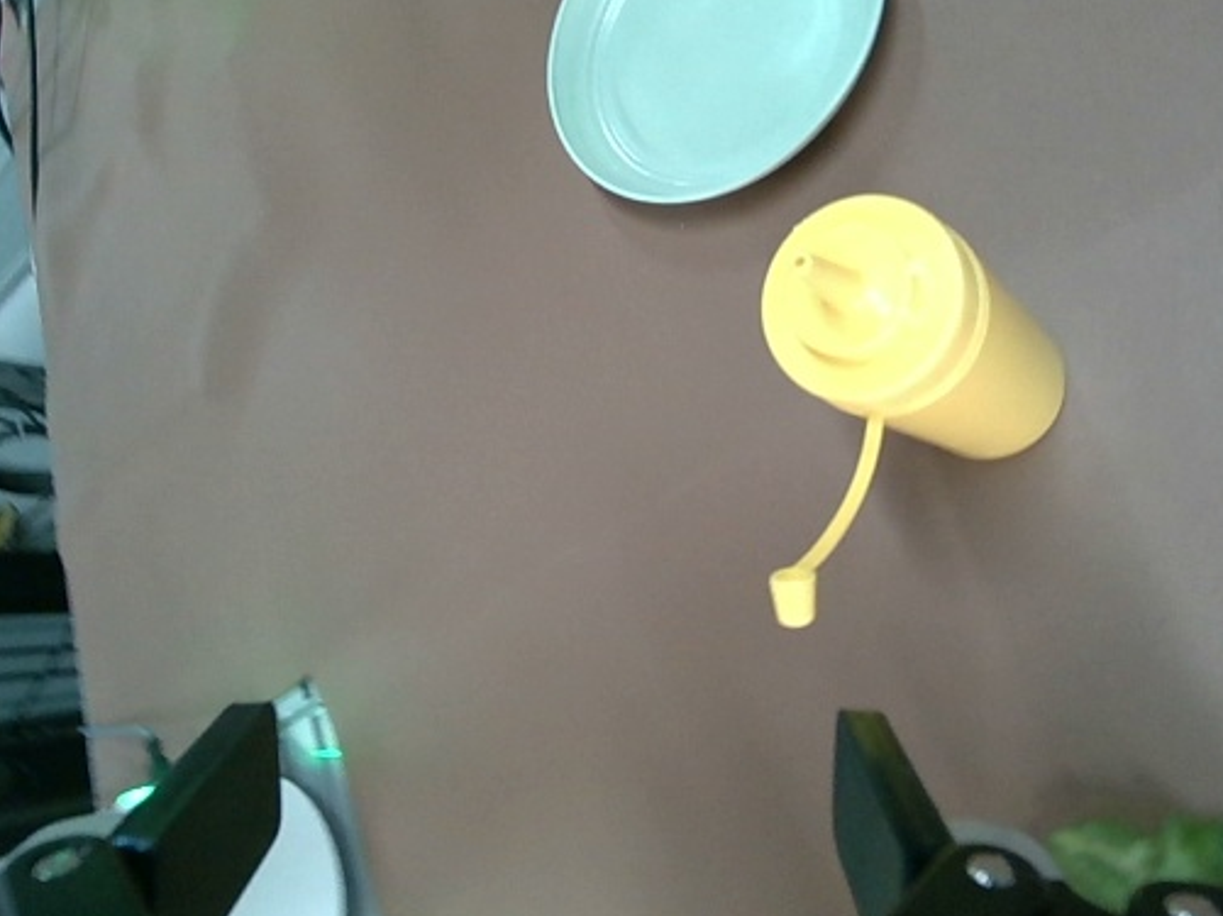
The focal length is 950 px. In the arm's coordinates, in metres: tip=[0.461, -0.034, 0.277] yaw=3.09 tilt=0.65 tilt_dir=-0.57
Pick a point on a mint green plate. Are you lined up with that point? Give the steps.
Mint green plate: at (723, 6)
Going straight down, the gripper lands at: (970, 631)
Gap right in the picture: about -0.101 m
Gap up in the picture: about 0.326 m
Picture right, in the arm's axes = (cos(yaw), sin(yaw)) = (cos(3.09), sin(3.09)) = (-0.999, 0.052)
Picture up, in the arm's axes = (-sin(yaw), cos(yaw)) = (-0.052, -0.999)
Move = gap right * picture right + gap up * picture up = -0.101 * (-0.999, 0.052) + 0.326 * (-0.052, -0.999) = (0.084, -0.331) m
New position = tip + move = (0.461, -0.034) + (0.084, -0.331) = (0.545, -0.365) m
Length of the move = sqrt(0.084^2 + (-0.331)^2) = 0.341 m
Lined up (within 0.02 m)? 0.341 >= 0.02, so no
